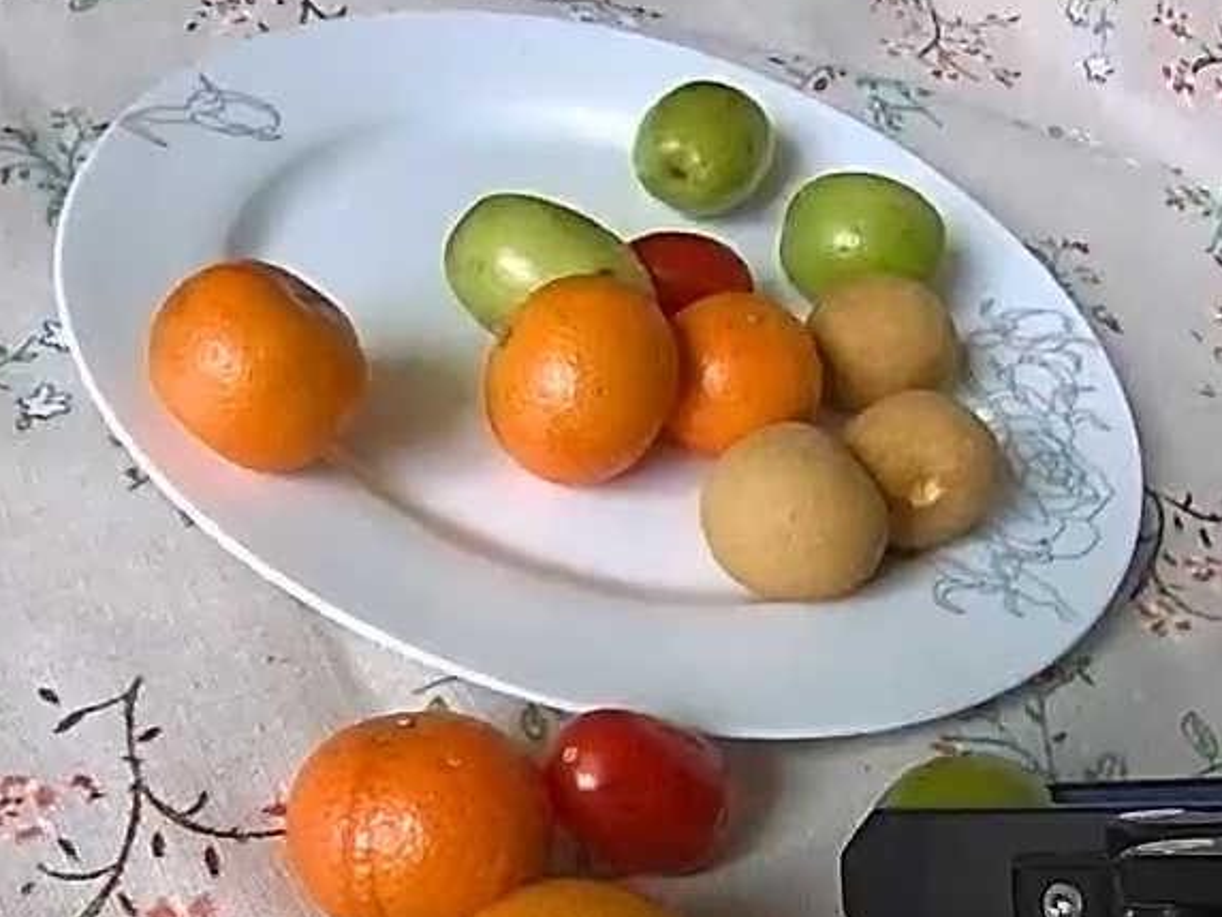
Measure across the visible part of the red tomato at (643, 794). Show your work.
Real size ~ 2.5 cm
Edges: (547, 794), (733, 794)
Size in pixels = 733 - 547 = 186 px
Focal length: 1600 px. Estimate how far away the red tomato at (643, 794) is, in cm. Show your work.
Distance = focal length * real size / size in pixels = 1600 * 2.5 / 186 = 21.5 cm
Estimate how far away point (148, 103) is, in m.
0.29
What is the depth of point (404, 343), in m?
0.28
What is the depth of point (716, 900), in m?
0.22
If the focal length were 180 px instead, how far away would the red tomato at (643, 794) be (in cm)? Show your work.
Distance = focal length * real size / size in pixels = 180 * 2.5 / 186 = 2.4 cm
